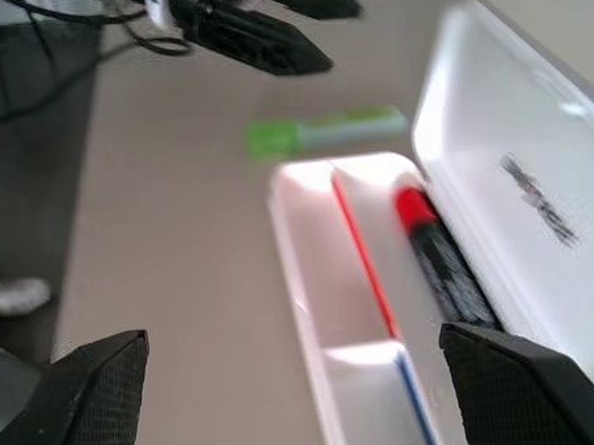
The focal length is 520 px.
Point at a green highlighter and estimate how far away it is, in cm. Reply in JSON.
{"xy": [286, 138], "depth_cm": 34.2}
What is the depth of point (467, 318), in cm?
23.4
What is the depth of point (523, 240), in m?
0.23
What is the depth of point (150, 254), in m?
0.29
